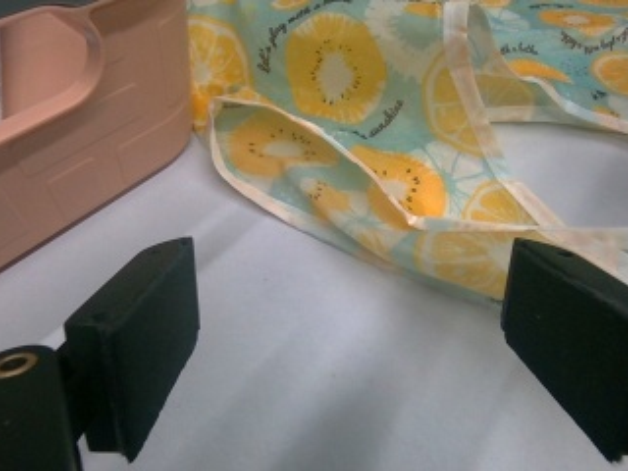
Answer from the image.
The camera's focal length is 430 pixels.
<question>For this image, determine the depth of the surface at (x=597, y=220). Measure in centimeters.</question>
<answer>19 cm</answer>
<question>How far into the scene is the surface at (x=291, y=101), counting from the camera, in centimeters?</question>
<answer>20 cm</answer>
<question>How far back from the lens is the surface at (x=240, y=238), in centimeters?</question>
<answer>16 cm</answer>
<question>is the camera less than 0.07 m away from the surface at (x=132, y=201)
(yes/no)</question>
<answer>no</answer>
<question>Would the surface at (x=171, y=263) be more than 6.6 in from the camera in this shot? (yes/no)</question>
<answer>no</answer>
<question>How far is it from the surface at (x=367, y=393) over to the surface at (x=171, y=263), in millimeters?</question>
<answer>81 mm</answer>
